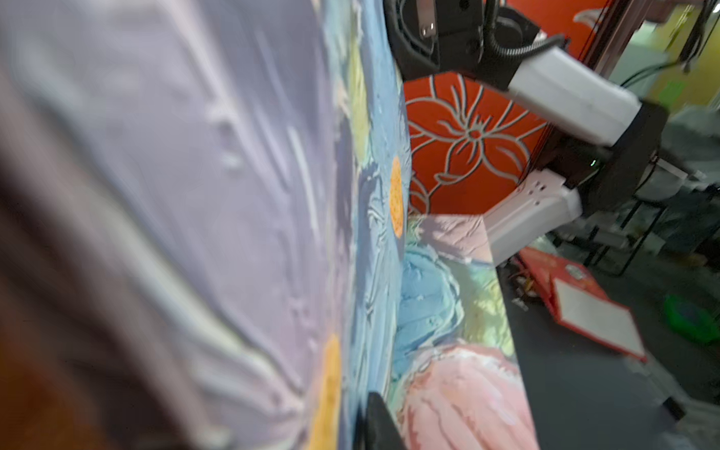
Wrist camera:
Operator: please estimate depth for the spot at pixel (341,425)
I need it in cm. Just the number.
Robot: 8.0
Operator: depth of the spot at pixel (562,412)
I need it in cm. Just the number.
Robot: 54.1
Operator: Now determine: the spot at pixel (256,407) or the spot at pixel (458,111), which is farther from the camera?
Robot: spot at pixel (458,111)
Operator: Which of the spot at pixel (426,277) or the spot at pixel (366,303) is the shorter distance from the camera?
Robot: spot at pixel (366,303)
